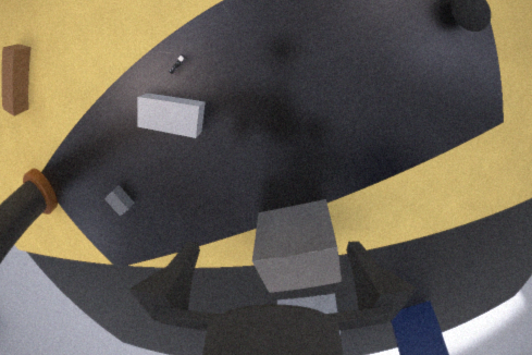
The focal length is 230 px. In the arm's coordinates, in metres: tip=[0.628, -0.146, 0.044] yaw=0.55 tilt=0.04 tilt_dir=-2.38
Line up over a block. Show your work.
Block: at (296, 247)
Going straight down, the gripper lands at: (276, 172)
Offset right in the image ≈ 0.021 m
Offset up in the image ≈ -0.043 m
Image right, in the arm's axes = (cos(yaw), sin(yaw)) = (cos(0.55), sin(0.55)) = (0.853, 0.523)
Image up, in the arm's axes = (-sin(yaw), cos(yaw)) = (-0.523, 0.853)
Move = offset right × image right + offset up × image up = 0.021 × (0.853, 0.523) + (-0.043) × (-0.523, 0.853) = (0.040, -0.026) m
Goal = tip + move = (0.628, -0.146) + (0.040, -0.026) = (0.668, -0.172) m
Length of the move = √(0.040² + (-0.026)²) = 0.048 m
Lined up before moving (within 0.02 m)? 0.048 ≥ 0.02, so no
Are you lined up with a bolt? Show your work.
Bolt: at (177, 63)
Going straight down, the gripper lands at: (276, 172)
Offset right in the image ≈ -0.089 m
Offset up in the image ≈ 0.117 m
Image right, in the arm's axes = (cos(yaw), sin(yaw)) = (cos(0.55), sin(0.55)) = (0.853, 0.523)
Image up, in the arm's axes = (-sin(yaw), cos(yaw)) = (-0.523, 0.853)
Move = offset right × image right + offset up × image up = -0.089 × (0.853, 0.523) + 0.117 × (-0.523, 0.853) = (-0.137, 0.053) m
Goal = tip + move = (0.628, -0.146) + (-0.137, 0.053) = (0.491, -0.093) m
Length of the move = √((-0.137)² + 0.053²) = 0.147 m
Lined up (within 0.02 m)? 0.147 ≥ 0.02, so no
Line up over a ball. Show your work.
Ball: at (470, 12)
Going straight down, the gripper lands at: (276, 172)
Offset right in the image ≈ 0.173 m
Offset up in the image ≈ 0.183 m
Image right, in the arm's axes = (cos(yaw), sin(yaw)) = (cos(0.55), sin(0.55)) = (0.853, 0.523)
Image up, in the arm's axes = (-sin(yaw), cos(yaw)) = (-0.523, 0.853)
Move = offset right × image right + offset up × image up = 0.173 × (0.853, 0.523) + 0.183 × (-0.523, 0.853) = (0.052, 0.247) m
Goal = tip + move = (0.628, -0.146) + (0.052, 0.247) = (0.680, 0.101) m
Length of the move = √(0.052² + 0.247²) = 0.252 m
Lined up before moving (within 0.02 m)? 0.252 ≥ 0.02, so no
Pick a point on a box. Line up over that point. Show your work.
Box: at (23, 85)
Going straight down, the gripper lands at: (276, 172)
Offset right in the image ≈ -0.359 m
Offset up in the image ≈ 0.145 m
Image right, in the arm's axes = (cos(yaw), sin(yaw)) = (cos(0.55), sin(0.55)) = (0.853, 0.523)
Image up, in the arm's axes = (-sin(yaw), cos(yaw)) = (-0.523, 0.853)
Move = offset right × image right + offset up × image up = -0.359 × (0.853, 0.523) + 0.145 × (-0.523, 0.853) = (-0.382, -0.064) m
Goal = tip + move = (0.628, -0.146) + (-0.382, -0.064) = (0.246, -0.210) m
Length of the move = √((-0.382)² + (-0.064)²) = 0.387 m
Lined up before moving (within 0.02 m)? 0.387 ≥ 0.02, so no
